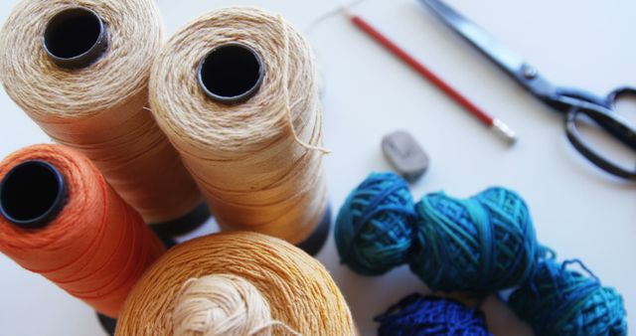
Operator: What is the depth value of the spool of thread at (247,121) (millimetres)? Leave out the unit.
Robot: 495
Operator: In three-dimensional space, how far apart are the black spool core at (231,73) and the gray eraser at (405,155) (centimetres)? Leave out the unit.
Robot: 19.6
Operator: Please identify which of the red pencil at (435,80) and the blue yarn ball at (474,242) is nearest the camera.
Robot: blue yarn ball
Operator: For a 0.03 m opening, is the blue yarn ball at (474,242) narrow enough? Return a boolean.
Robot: false
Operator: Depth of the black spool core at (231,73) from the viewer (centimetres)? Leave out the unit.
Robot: 52.9
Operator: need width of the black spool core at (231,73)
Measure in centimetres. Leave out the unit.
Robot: 3.8
